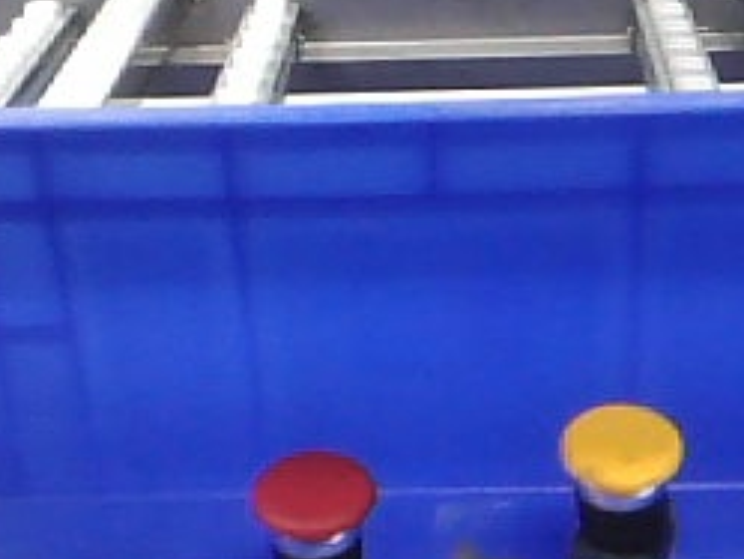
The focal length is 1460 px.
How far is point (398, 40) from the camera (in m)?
1.124
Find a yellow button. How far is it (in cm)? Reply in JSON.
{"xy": [620, 446], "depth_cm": 45.3}
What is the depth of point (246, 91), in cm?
96.2
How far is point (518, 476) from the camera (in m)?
0.549
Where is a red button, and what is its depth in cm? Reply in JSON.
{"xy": [312, 494], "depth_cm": 44.3}
